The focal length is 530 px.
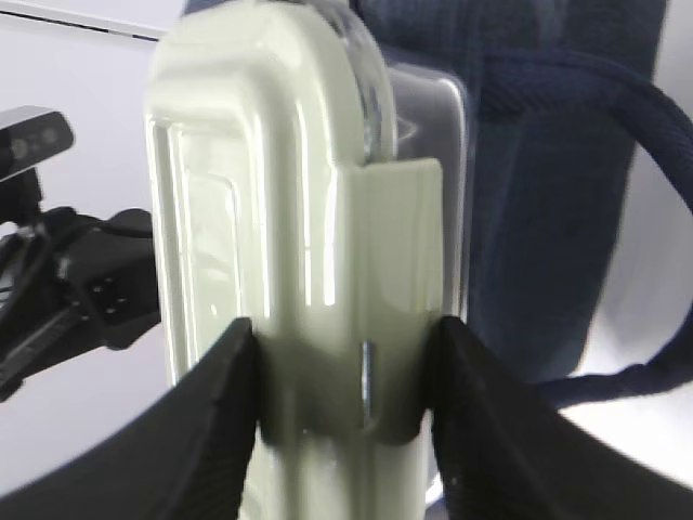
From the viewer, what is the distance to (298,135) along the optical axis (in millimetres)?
96

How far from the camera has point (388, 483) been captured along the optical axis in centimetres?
10.5

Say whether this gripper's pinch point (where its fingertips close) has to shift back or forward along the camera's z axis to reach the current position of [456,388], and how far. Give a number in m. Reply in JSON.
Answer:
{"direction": "back", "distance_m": 0.027}

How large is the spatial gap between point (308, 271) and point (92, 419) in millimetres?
885

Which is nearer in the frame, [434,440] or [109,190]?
[434,440]

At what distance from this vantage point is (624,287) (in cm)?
32.7

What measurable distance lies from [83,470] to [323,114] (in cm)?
6.3

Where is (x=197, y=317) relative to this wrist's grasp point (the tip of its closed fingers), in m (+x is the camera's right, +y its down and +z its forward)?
(-0.039, -0.005, 0.021)

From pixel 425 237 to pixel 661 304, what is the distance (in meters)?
0.264

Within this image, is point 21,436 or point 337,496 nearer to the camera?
point 337,496

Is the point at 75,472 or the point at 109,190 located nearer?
the point at 75,472

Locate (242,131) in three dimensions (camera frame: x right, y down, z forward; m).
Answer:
(-0.021, -0.021, 0.104)

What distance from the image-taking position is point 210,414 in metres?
0.080

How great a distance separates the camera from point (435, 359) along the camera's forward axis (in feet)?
0.354

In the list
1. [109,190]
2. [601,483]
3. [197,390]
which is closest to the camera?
[601,483]

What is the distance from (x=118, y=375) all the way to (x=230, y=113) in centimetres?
83.0

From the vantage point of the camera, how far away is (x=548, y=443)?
7.2 centimetres

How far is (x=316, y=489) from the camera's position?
107 mm

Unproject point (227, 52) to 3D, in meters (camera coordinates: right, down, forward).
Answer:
(-0.025, -0.038, 0.109)

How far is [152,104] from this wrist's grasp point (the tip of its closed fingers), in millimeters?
80

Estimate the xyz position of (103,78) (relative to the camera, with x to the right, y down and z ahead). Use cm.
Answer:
(-32.5, -21.4, 70.8)

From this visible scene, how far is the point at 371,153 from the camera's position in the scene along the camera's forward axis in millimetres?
96

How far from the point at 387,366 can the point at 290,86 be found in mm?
55

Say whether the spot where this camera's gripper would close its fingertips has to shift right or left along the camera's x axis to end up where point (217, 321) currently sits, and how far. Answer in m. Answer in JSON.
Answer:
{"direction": "left", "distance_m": 0.032}

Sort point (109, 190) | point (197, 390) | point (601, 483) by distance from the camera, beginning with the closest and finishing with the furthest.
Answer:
point (601, 483) → point (197, 390) → point (109, 190)

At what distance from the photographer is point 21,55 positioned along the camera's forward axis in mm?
681
